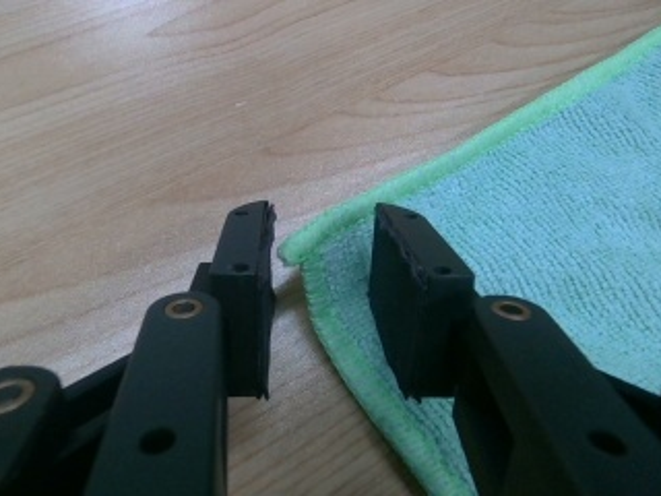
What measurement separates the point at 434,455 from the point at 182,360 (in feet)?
0.18

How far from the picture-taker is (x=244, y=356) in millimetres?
77

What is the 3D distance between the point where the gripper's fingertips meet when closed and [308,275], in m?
0.01

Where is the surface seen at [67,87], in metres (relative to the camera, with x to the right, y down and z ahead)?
(-0.076, -0.046, 0.123)

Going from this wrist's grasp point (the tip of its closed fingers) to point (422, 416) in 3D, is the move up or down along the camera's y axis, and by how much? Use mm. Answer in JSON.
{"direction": "down", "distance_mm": 32}

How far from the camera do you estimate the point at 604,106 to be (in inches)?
6.00

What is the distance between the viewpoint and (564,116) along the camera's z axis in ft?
0.49

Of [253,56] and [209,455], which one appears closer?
[209,455]

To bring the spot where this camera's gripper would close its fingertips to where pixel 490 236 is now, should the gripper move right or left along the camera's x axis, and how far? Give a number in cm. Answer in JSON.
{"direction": "right", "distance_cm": 3.8}

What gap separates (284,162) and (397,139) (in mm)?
35

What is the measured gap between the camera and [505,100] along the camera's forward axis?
14.9 cm

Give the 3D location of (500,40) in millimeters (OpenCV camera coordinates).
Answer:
(59, -72, 161)

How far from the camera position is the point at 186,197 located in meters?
0.12

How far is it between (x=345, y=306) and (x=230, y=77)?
81 mm

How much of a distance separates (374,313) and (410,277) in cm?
2.2

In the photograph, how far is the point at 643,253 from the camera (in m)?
0.13

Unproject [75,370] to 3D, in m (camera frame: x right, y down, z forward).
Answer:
(-0.057, 0.027, 0.095)

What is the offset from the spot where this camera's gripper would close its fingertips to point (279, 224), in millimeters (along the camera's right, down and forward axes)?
(-14, -8, 2)

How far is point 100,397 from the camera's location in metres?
0.06

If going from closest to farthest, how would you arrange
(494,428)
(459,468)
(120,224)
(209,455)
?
(209,455) → (494,428) → (459,468) → (120,224)

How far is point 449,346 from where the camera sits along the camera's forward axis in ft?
0.26

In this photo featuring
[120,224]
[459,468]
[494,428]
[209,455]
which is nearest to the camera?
[209,455]

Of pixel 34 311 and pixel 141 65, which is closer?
pixel 34 311

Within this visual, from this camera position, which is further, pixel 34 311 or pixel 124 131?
pixel 124 131

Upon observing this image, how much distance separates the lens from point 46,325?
0.10 metres

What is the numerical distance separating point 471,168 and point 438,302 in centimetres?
7.1

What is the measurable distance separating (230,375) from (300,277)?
3.1 cm
